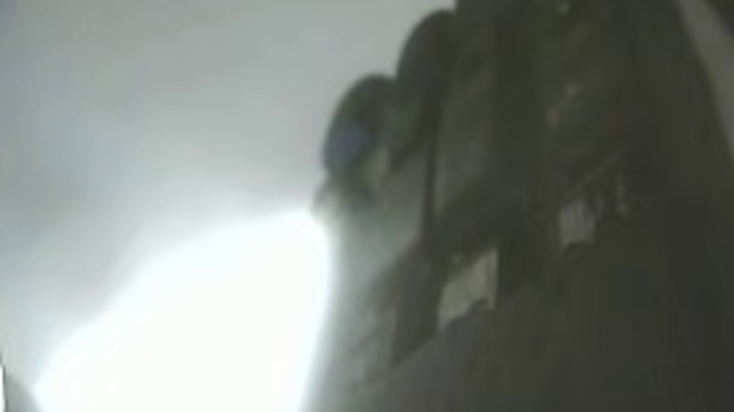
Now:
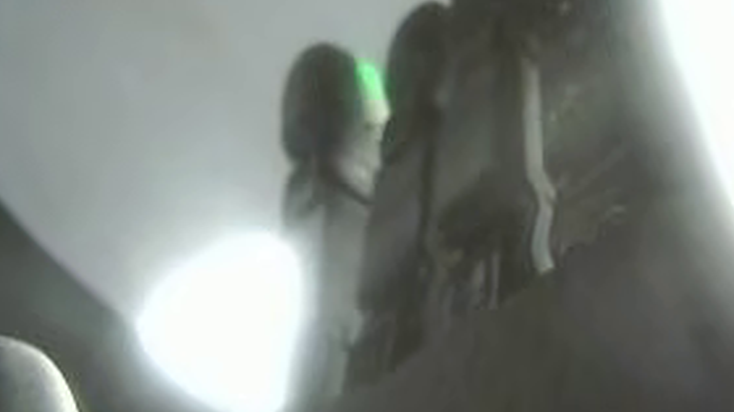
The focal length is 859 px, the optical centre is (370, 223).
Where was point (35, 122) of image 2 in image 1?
out of view
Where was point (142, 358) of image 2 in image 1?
out of view
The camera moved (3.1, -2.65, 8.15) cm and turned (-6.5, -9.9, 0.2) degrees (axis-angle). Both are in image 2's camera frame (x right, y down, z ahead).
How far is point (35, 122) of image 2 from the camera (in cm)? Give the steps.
Match in image 1: out of view, so can't triangulate
Depth by eye ≈ 54.0 cm
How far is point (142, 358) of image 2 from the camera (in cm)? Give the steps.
Match in image 1: out of view, so can't triangulate
Depth by eye ≈ 65.8 cm
